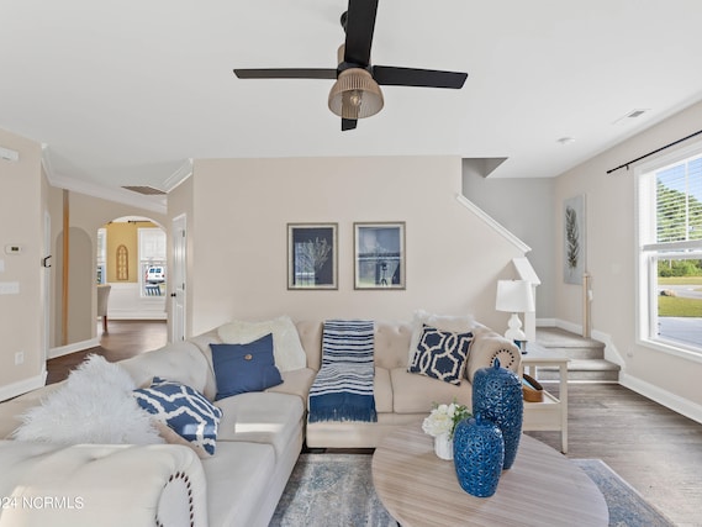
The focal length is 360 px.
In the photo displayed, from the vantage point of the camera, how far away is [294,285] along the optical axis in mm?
4382

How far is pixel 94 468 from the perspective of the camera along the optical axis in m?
0.90

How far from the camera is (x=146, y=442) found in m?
1.37

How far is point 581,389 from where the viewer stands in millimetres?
3596

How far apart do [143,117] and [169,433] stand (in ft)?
9.46

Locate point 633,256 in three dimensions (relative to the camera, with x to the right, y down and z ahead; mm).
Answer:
(2956, -77, 3617)

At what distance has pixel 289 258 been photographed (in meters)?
4.39

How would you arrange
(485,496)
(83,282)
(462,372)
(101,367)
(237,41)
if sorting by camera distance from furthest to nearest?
1. (83,282)
2. (462,372)
3. (237,41)
4. (101,367)
5. (485,496)

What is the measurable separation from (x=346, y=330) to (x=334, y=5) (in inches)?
92.0

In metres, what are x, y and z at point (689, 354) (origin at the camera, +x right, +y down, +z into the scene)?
(2.90, 0.78, 2.95)

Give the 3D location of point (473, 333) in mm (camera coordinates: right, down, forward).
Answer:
(979, 561, 2823)

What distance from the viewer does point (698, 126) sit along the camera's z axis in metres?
2.86

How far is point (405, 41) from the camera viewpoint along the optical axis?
84.6 inches

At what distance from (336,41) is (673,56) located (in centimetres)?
216

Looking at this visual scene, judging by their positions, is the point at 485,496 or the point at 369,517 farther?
the point at 369,517

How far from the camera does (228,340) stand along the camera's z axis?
2.78 m

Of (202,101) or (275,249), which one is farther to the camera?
(275,249)

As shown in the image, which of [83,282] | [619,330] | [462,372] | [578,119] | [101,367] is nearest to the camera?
[101,367]

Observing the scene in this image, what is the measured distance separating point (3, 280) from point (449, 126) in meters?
4.65

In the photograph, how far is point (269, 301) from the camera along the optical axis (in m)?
4.40

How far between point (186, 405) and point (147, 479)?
0.90 metres

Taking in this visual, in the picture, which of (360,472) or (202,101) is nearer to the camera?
(360,472)

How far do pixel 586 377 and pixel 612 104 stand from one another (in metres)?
2.76
